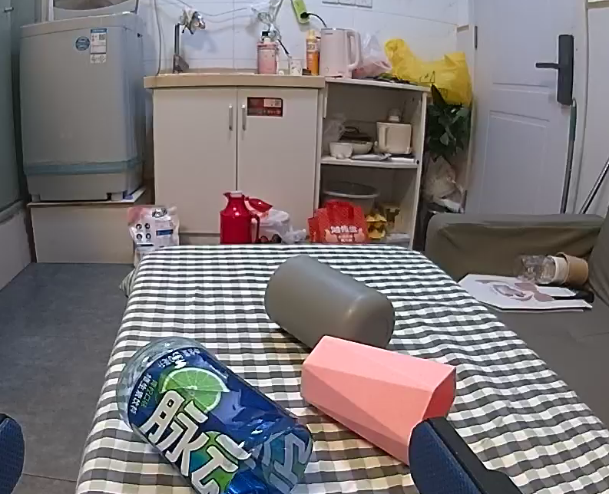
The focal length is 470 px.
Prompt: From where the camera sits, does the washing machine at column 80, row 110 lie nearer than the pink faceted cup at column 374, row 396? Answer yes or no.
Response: no

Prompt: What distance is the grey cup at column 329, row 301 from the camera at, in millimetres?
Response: 374 millimetres

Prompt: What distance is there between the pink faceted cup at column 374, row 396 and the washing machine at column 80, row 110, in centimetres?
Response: 183.7 centimetres

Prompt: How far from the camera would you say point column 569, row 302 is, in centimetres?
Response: 105.2 centimetres

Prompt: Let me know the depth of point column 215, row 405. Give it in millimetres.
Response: 228 millimetres

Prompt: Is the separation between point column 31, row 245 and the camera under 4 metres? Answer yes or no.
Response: yes

